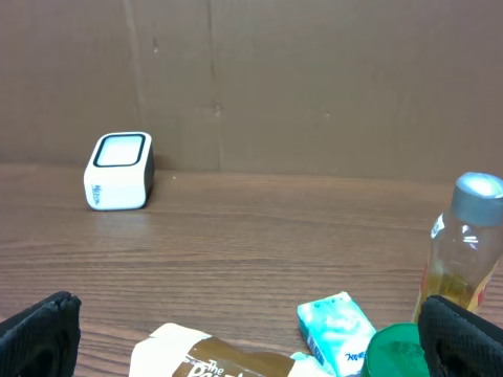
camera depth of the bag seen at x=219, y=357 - 0.24 m
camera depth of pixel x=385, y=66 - 0.52 m
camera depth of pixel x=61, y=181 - 0.63 m
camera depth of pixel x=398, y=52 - 0.51 m
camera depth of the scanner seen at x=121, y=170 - 0.51 m
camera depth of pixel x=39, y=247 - 0.44 m
